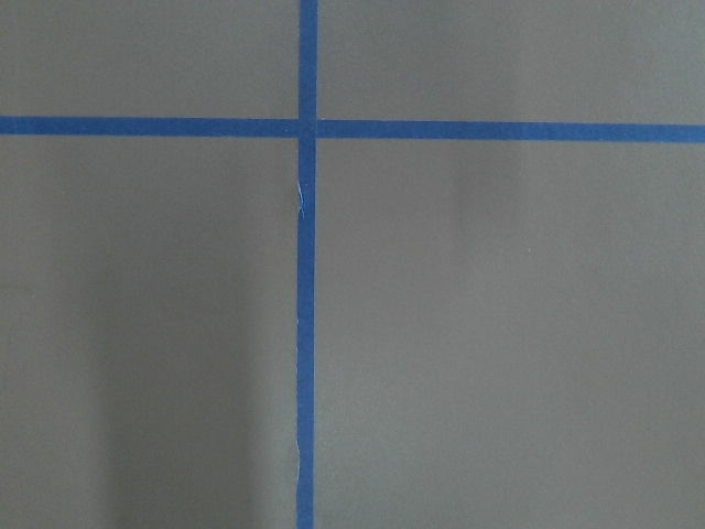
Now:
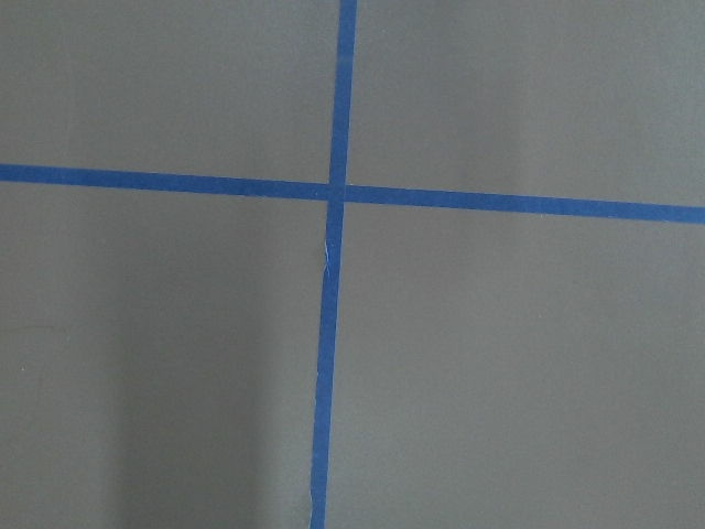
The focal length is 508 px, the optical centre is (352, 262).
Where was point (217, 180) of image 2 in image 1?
[179, 120]
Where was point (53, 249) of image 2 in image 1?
[11, 204]
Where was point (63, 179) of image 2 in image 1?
[15, 128]
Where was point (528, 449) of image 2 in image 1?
[521, 388]
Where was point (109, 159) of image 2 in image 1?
[62, 104]
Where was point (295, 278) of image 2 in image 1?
[269, 222]
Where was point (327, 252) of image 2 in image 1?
[301, 193]
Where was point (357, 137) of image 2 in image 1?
[326, 66]
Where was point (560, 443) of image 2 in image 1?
[554, 381]
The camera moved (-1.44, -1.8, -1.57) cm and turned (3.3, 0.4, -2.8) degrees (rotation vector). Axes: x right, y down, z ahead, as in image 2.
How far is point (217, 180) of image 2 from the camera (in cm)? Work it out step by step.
Same point in image 1: (179, 120)
Lens distortion: small
Corrected for the turn = (179, 120) rotated by (-3.3, -0.4, 2.8) degrees = (184, 143)
Shift in y = 143 - 180 = -37 px
Pixels from centre = 143 - 262 = -119 px
Depth = (focal length * move down - pixels from centre * move ahead) / shift = (508 * (-1.8) - (-119) * (-1.57)) / (-37) = (-914.4 - 186.83) / (-37) = -1101.23 / (-37) = 29.8 cm
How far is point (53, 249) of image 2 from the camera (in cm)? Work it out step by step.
Same point in image 1: (11, 204)
Lens distortion: small
Corrected for the turn = (11, 204) rotated by (-3.3, -0.4, 2.8) degrees = (10, 217)
Shift in x = 10 - 53 = -43 px
Pixels from centre = 10 - 352 = -342 px
Depth = (focal length * move right - pixels from centre * move ahead) / shift = (508 * (-1.44) - (-342) * (-1.57)) / (-43) = (-731.52 - 536.94) / (-43) = -1268.46 / (-43) = 29.5 cm
